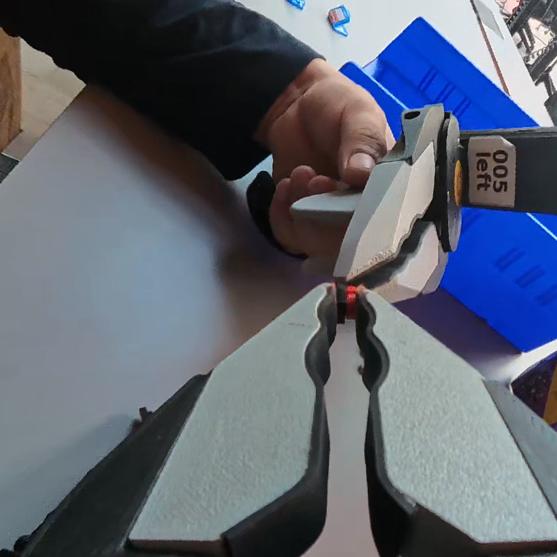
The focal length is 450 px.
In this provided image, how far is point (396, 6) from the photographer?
88.6 centimetres

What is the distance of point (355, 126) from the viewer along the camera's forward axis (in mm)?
253

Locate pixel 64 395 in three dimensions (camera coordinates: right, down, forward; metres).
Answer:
(-0.092, 0.054, 0.211)

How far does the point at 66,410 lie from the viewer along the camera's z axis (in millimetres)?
207

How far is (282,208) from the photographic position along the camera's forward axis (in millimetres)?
269

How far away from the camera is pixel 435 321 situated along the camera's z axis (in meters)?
0.354

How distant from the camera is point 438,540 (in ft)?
0.193

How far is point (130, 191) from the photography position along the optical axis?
0.991 ft

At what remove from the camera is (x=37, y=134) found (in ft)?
4.428

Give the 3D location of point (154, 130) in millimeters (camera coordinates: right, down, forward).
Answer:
(-82, -99, 348)

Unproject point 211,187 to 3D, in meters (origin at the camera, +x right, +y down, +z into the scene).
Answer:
(-0.042, -0.061, 0.338)

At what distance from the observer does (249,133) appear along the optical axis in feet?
1.057
